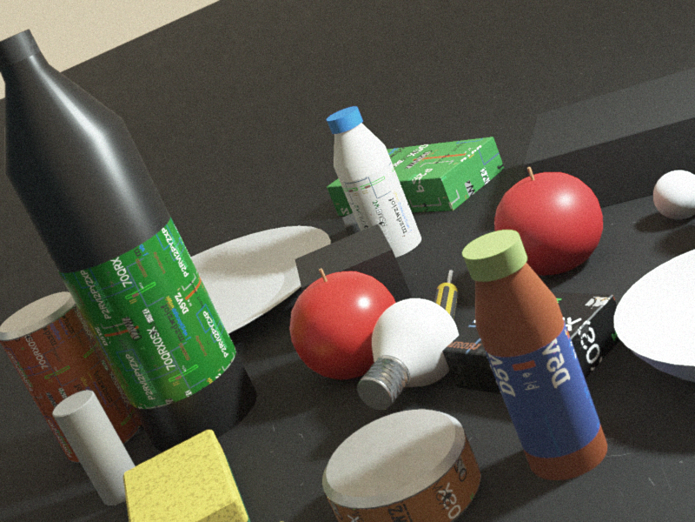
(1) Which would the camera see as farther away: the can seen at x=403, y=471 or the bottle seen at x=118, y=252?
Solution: bottle
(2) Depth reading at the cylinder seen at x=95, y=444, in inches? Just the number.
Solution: 26.4
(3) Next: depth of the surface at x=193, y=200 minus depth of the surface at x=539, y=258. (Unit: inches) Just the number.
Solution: 27.3
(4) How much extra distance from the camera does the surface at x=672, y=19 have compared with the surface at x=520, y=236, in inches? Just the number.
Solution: 22.4
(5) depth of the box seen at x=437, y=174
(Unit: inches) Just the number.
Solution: 37.6
